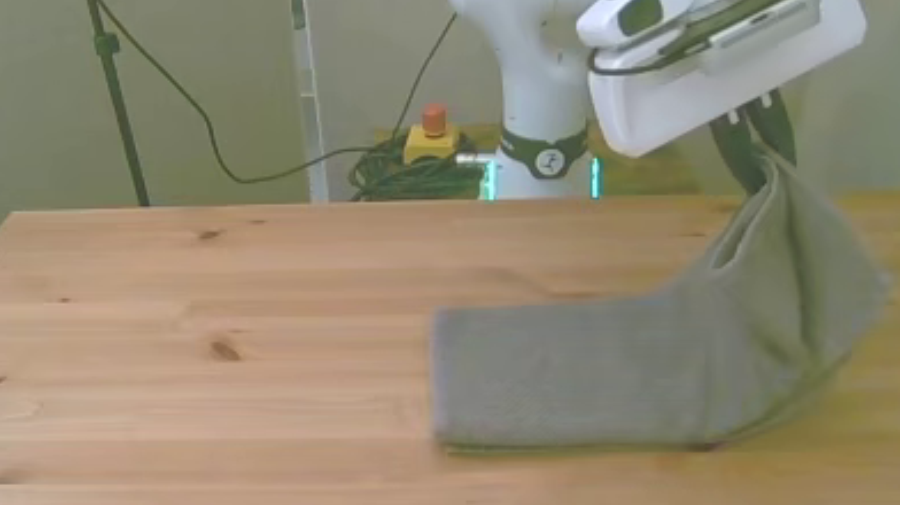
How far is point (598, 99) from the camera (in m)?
0.648
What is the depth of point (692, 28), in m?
0.628
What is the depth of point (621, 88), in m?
0.625
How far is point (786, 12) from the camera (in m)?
0.636
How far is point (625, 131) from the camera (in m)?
0.637
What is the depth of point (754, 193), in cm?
68.6
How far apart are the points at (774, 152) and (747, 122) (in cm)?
3.3
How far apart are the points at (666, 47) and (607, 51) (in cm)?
4.1
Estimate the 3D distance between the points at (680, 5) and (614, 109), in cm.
7.9
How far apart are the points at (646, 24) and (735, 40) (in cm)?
7.7
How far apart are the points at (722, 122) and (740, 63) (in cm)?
4.4
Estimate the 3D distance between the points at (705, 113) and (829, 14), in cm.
11.0
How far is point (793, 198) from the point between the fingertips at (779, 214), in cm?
1.8
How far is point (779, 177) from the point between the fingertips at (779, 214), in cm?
3.4
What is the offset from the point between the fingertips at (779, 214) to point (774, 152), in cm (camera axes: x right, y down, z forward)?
-1.4, -4.4, -2.6
